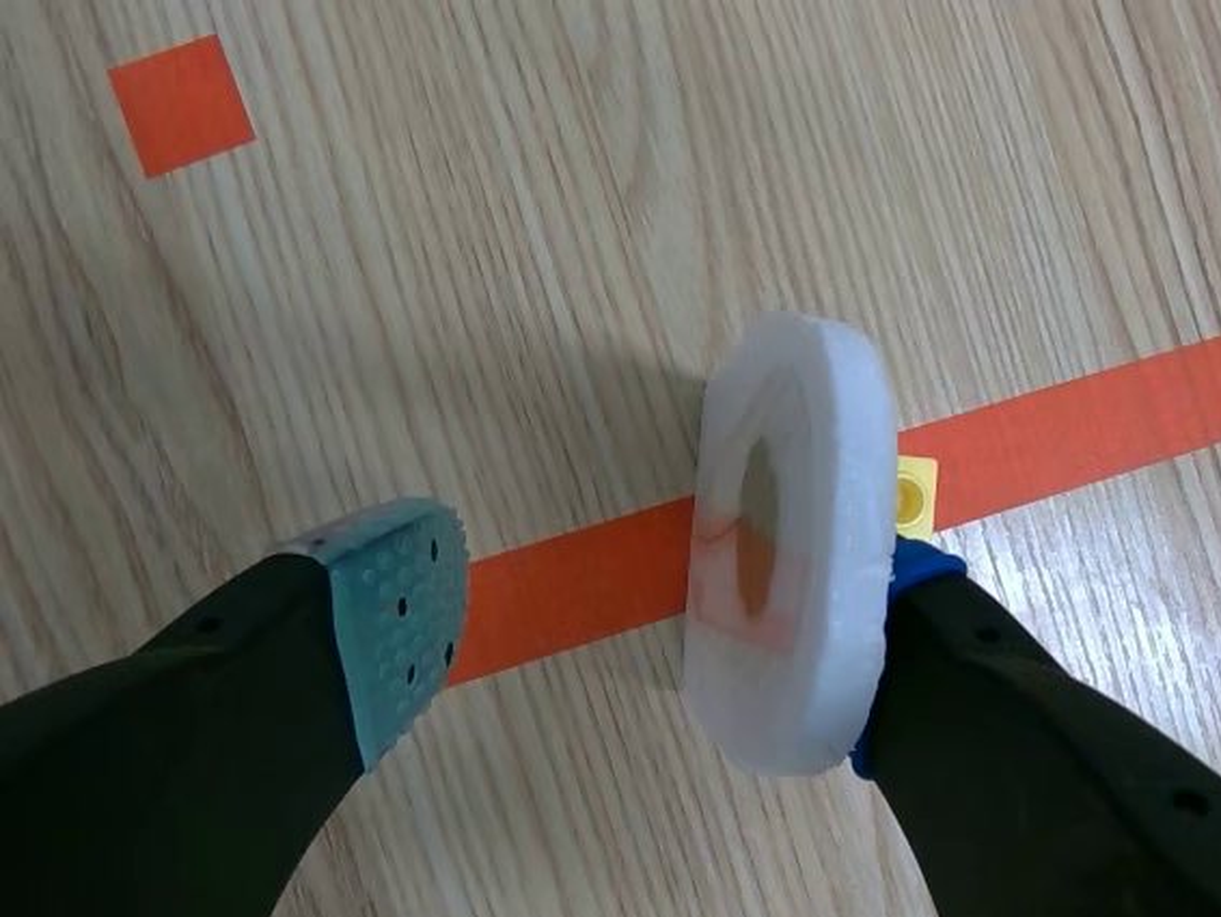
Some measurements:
Query: What does the small orange square at 180,96 measure across in centimetres?
Result: 2.0
Query: Say the depth of the small orange square at 180,96. Report lengths in centimetres.
Result: 15.0
